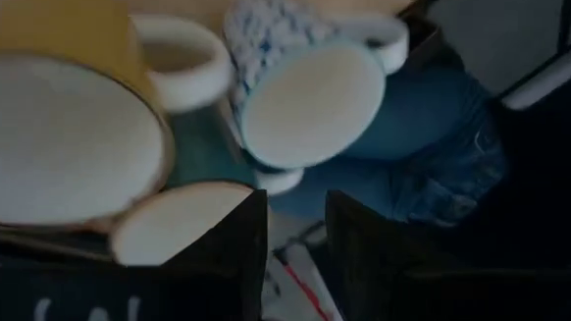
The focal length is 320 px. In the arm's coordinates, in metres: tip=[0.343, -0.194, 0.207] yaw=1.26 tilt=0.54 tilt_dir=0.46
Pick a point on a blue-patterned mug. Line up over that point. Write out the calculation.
Blue-patterned mug: pixel (306, 95)
Where the gripper would land: (236, 99)
Gap right in the picture: about 0.037 m
Gap up in the picture: about -0.004 m
Picture right, in the arm's axes = (cos(yaw), sin(yaw)) = (cos(1.26), sin(1.26)) = (0.306, 0.952)
Picture up, in the arm's axes = (-sin(yaw), cos(yaw)) = (-0.952, 0.306)
Move = gap right * picture right + gap up * picture up = 0.037 * (0.306, 0.952) + (-0.004) * (-0.952, 0.306) = (0.015, 0.034) m
Target = tip + move = (0.343, -0.194) + (0.015, 0.034) = (0.358, -0.160) m
Distance to move = sqrt(0.015^2 + 0.034^2) = 0.037 m
Lined up before moving (within 0.02 m)? 0.037 >= 0.02, so no
